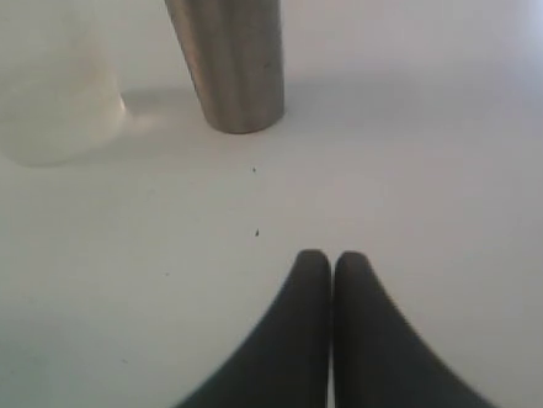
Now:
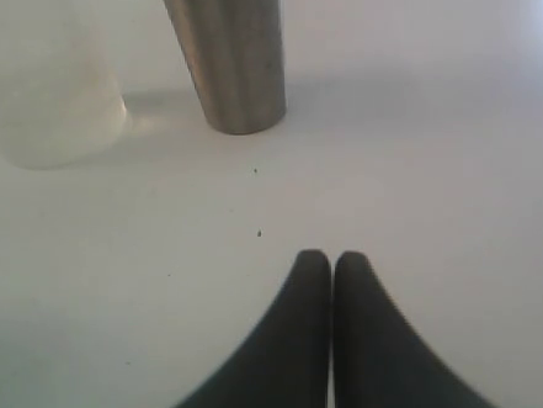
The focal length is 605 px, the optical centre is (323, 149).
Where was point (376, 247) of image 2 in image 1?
[375, 247]
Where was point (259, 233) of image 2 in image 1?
[256, 233]
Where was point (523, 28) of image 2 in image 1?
[523, 31]
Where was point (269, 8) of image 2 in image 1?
[269, 7]
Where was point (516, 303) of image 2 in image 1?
[514, 307]
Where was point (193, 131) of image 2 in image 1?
[192, 129]
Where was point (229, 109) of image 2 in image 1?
[228, 108]
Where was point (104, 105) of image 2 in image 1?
[102, 102]
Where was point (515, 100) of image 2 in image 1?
[514, 103]
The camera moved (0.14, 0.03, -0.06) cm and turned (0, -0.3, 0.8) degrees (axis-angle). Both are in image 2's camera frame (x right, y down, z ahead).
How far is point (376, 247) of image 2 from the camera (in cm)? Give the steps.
Match in image 1: (375, 247)
Lens distortion: small
Corrected for the turn = (375, 247) rotated by (0, 0.3, -0.8) degrees = (380, 246)
Shift in x = 380 - 376 = 4 px, too small to triangulate
Depth: about 33.0 cm
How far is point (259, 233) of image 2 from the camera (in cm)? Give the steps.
Match in image 1: (256, 233)
Lens distortion: small
Corrected for the turn = (256, 233) rotated by (0, 0.3, -0.8) degrees = (260, 234)
Shift in x = 260 - 259 = 1 px, too small to triangulate
Depth: about 34.9 cm
